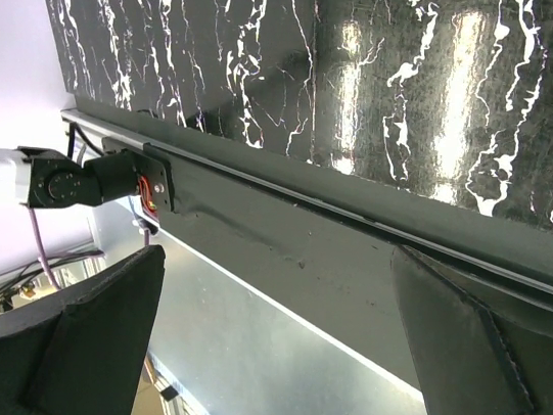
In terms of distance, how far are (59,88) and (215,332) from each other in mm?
547

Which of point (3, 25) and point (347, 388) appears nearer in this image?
point (347, 388)

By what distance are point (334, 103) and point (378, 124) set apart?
40mm

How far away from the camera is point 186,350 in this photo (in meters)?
0.675

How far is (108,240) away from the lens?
80.1 cm

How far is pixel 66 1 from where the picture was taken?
1.941ft

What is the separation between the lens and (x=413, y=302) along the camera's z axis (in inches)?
4.93

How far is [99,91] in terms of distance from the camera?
60.4 centimetres

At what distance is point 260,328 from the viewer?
472mm

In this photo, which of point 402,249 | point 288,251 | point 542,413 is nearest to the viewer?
point 542,413

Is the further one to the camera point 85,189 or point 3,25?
point 3,25

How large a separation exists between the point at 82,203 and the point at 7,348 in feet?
1.595

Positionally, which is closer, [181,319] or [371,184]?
[371,184]

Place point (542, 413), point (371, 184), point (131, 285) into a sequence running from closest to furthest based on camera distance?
point (542, 413) → point (131, 285) → point (371, 184)

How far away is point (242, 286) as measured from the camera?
471mm

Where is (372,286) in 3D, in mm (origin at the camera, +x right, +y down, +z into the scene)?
(77, 63, 320)

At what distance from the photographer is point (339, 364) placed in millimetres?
382

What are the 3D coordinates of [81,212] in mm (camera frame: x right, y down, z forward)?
(-413, 10, 847)

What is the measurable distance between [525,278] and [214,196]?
1.029 ft

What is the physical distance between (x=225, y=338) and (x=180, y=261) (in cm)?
12.6

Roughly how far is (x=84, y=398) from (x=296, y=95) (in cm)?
27.0

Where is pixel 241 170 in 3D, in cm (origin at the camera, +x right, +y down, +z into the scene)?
(-3.6, -3.9, 41.5)

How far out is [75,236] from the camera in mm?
855
